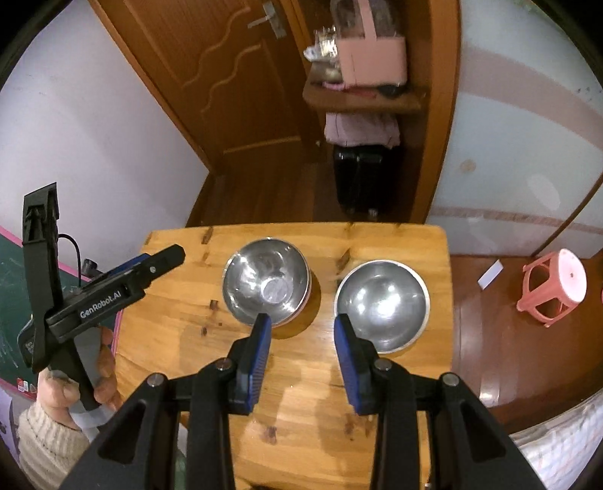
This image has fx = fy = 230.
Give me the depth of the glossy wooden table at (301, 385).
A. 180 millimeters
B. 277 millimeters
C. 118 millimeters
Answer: B
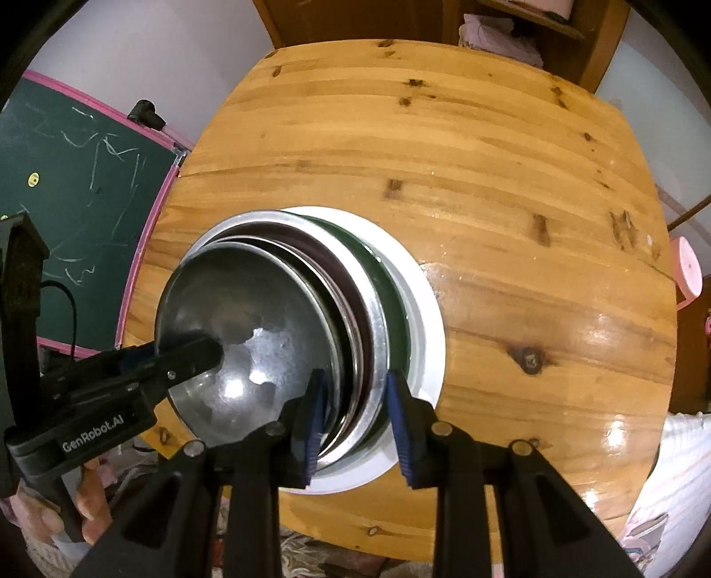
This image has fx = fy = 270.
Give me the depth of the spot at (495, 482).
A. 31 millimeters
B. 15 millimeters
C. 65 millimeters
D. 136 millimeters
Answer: C
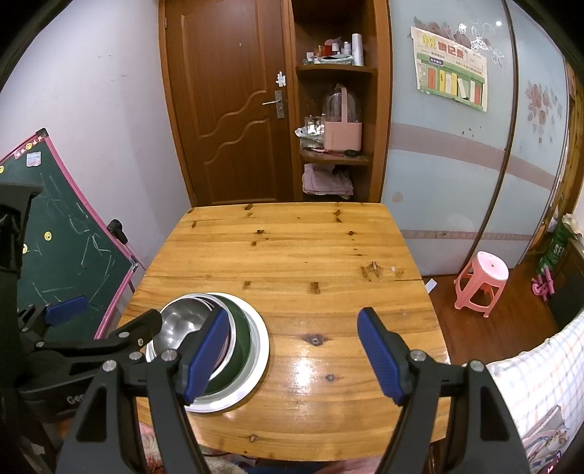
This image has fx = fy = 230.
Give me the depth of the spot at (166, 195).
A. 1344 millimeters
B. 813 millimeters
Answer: A
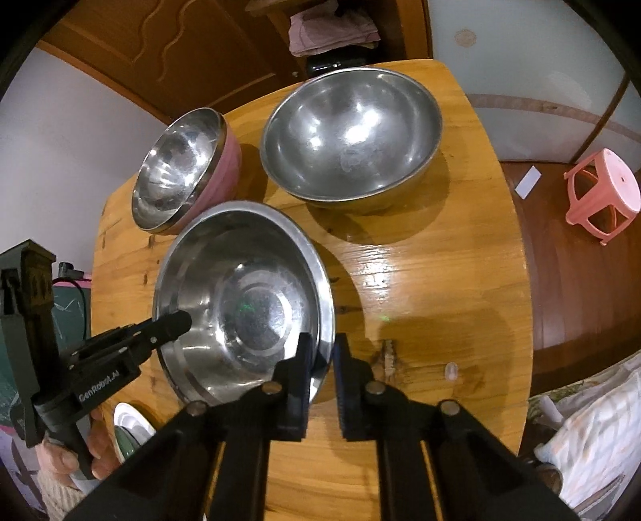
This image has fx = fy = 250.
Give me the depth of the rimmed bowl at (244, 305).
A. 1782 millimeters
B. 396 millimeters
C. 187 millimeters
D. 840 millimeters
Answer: C
